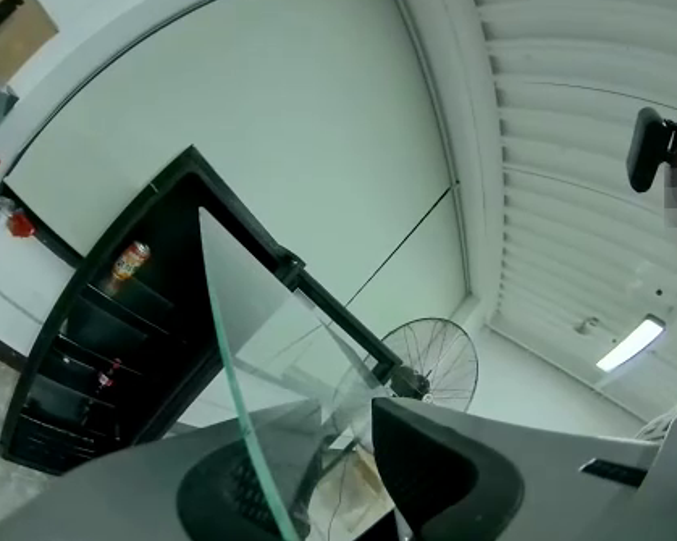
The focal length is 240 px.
Less than 1.8 m between the lens and point 349,97?
Yes.
If I'm looking through this camera, how far away is point 475,249?
2.40 m.
Distance to point 446,189 exceeds distance to point 176,171 by how much?
1.51 m.
Work out how far point 325,228 is from the camera's viewpoint.
1.30 m.
Quick one: depth of point 146,323?
0.65 m.
Tell me how far it is between point 349,97 and point 475,249.
2.02 m.
need distance point 446,189 to point 176,171
2.00 m.
